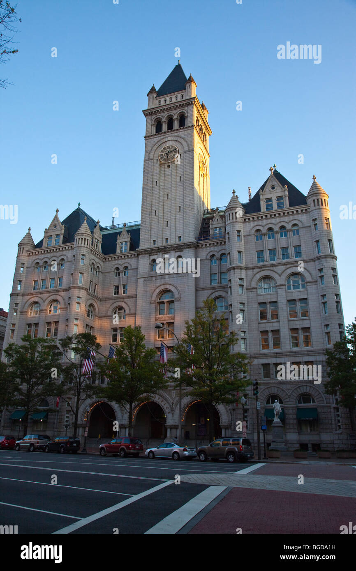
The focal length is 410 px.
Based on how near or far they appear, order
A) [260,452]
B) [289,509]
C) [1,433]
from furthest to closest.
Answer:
[1,433] → [260,452] → [289,509]

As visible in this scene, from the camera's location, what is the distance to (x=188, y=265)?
53094 mm

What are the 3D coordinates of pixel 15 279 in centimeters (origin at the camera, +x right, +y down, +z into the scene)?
(-2414, -88, 6112)

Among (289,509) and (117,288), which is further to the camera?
(117,288)

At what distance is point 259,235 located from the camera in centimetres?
4972

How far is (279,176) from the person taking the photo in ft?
177

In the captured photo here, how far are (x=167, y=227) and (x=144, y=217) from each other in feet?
13.6

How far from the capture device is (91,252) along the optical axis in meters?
58.7

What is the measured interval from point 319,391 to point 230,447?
17.7 meters

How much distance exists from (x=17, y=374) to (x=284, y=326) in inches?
1186

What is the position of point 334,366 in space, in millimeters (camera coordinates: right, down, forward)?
(14092, 7314, 37094)

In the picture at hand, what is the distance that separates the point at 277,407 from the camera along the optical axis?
3884 cm

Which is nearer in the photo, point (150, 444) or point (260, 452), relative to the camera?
point (260, 452)

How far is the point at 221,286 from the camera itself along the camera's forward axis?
51.2 m

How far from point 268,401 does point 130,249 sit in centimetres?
3068

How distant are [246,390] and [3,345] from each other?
122ft

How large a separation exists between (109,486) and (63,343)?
108 feet

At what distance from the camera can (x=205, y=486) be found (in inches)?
561

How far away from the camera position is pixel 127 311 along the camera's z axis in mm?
56594

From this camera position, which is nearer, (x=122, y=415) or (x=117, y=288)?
(x=122, y=415)

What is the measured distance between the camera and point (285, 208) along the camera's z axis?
48906mm

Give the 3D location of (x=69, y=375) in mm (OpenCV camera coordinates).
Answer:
(-11748, 9742, 44656)

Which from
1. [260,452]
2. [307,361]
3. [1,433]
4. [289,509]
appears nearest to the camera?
[289,509]
